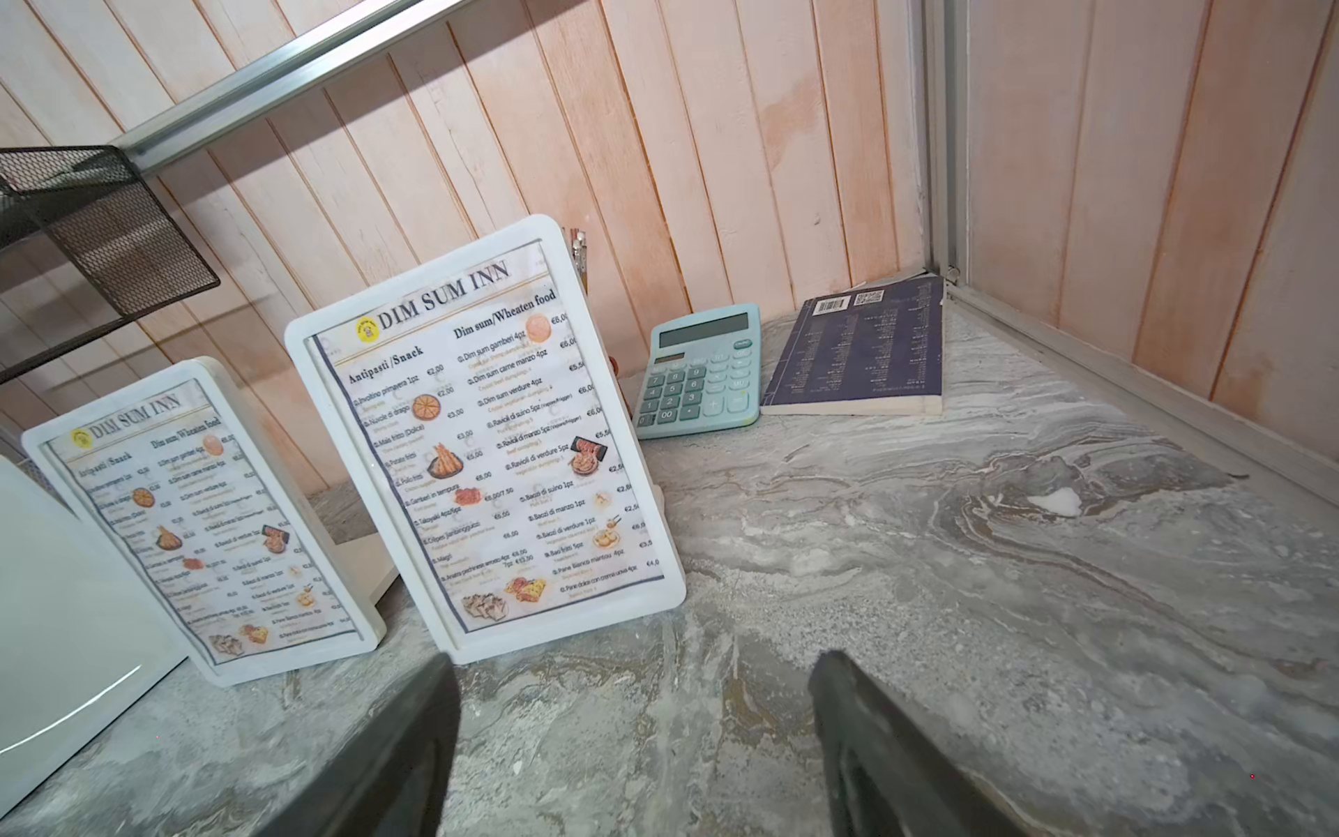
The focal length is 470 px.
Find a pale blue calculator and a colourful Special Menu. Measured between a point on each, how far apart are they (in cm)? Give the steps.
Pale blue calculator: at (704, 373), depth ≈ 45.5 cm
Colourful Special Menu: at (462, 376), depth ≈ 27.2 cm
Difference in the image plane ≈ 16.5 cm
Depth difference = 45.5 - 27.2 = 18.3 cm
Straight-line distance = sqrt(difference in the image plane^2 + depth difference^2) = sqrt(16.5^2 + 18.3^2) = 24.6 cm
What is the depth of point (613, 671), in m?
0.274
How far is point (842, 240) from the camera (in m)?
0.531
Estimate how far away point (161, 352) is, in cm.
57.3
